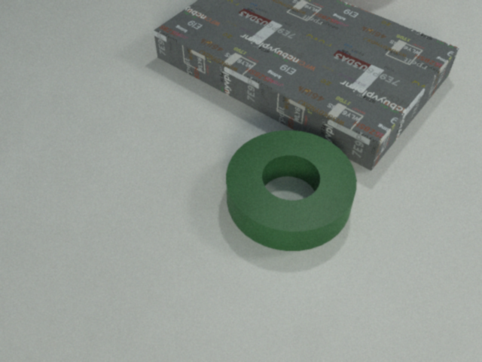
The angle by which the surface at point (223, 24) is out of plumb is 90 degrees.
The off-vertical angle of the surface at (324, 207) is 90 degrees.
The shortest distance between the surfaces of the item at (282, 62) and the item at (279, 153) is 1 centimeter.
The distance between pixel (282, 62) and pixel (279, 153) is 7 centimeters.
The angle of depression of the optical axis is 51 degrees.
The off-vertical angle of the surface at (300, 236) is 0 degrees.
